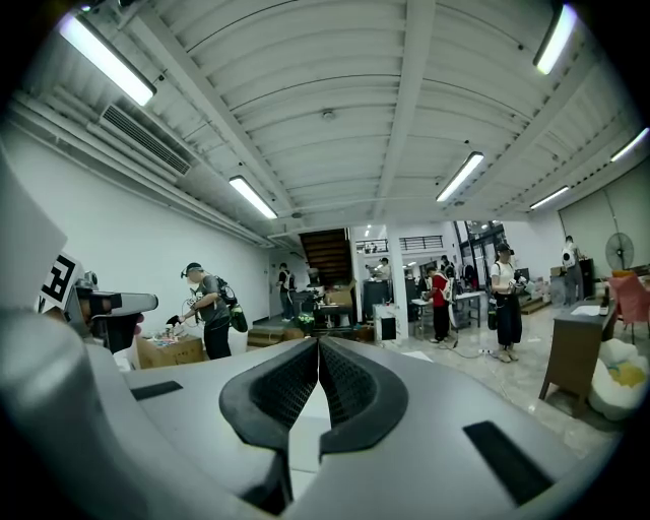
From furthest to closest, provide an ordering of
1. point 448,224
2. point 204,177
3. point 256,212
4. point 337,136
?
point 448,224 → point 256,212 → point 204,177 → point 337,136

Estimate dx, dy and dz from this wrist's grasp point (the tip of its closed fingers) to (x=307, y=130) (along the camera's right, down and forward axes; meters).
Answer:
(-0.159, -1.461, 1.253)

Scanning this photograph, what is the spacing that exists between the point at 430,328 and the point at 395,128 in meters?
3.793

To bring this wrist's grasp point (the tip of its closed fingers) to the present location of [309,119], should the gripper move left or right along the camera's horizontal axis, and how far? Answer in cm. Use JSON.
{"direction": "left", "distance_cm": 12.8}

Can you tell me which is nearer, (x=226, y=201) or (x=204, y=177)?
(x=204, y=177)

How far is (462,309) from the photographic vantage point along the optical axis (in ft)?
8.515

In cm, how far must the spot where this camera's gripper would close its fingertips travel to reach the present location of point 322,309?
278.5

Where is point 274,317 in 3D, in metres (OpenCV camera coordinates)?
(-1.490, 1.758, 4.516)

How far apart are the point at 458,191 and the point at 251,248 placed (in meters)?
4.975

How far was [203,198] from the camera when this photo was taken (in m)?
2.244

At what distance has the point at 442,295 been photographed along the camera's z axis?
2.287 metres

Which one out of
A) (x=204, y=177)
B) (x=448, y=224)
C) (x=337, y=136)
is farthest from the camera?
(x=448, y=224)

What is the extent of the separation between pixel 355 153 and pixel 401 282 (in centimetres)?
254.8

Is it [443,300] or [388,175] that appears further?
[443,300]

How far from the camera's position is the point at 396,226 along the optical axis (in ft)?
10.697

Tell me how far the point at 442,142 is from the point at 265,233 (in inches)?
158.14

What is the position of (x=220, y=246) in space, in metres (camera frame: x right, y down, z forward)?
(-2.124, -0.308, 2.866)

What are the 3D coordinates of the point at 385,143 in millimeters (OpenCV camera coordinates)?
(767, -1434, 1533)

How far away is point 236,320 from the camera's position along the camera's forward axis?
174.0 cm

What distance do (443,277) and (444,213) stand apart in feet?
6.018

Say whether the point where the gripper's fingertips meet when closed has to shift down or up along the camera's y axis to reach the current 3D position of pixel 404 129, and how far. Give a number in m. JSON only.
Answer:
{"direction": "up", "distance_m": 1.363}

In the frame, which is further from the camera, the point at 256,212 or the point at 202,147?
the point at 256,212

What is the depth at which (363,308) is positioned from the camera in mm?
3320

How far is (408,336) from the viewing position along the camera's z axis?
2.805 meters

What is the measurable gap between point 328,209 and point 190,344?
3.232 m

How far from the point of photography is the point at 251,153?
1406 mm

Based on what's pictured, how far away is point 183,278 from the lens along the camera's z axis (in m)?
1.962
